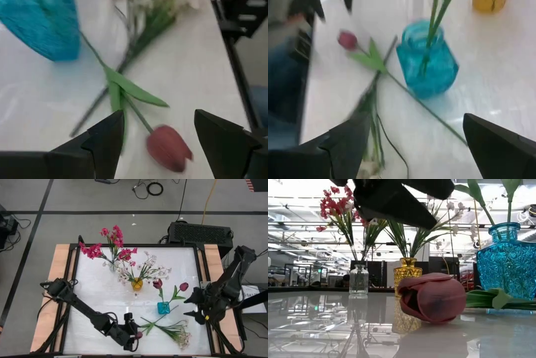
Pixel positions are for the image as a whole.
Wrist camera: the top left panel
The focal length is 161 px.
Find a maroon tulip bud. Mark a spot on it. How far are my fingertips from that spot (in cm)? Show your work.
Where the fingertips would meet: pixel (158, 119), depth ≈ 11.0 cm
Maroon tulip bud: pixel (168, 148), depth ≈ 14.3 cm
Ahead = object depth − fingertip depth = 14.3 − 11.0 = 3.3 cm
Right of the fingertips ≈ 1.2 cm
Down from the fingertips ≈ 3.2 cm
Straight-line distance = √(ahead² + right² + down²) = √(3.3² + 1.2² + 3.2²) = 4.8 cm
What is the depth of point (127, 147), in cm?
17.8
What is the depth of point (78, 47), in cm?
22.4
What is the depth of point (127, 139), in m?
0.183
